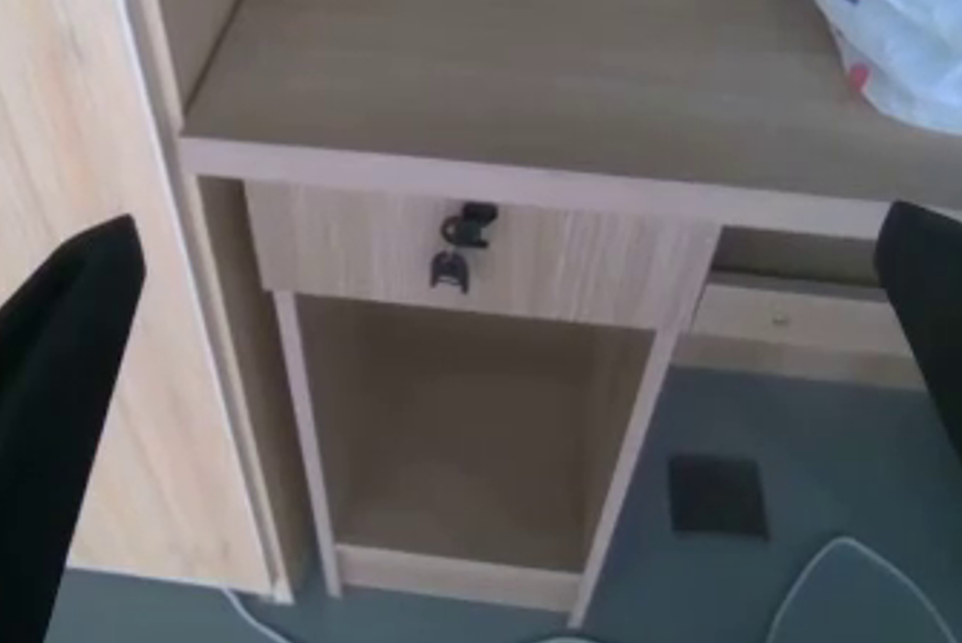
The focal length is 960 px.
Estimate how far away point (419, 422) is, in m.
1.032
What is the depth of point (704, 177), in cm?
51.5
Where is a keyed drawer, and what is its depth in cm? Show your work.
Pixel: (580, 266)
Edge pixels: (255, 235), (697, 278)
Span in pixels = sqrt((697 - 255)**2 + (278 - 235)**2) = 444 px
Real span ~ 27.2 cm
Distance from the camera = focal length * real span / span in pixels = 960 * 27.2 / 444 = 58.8 cm
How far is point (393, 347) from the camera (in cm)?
108.3
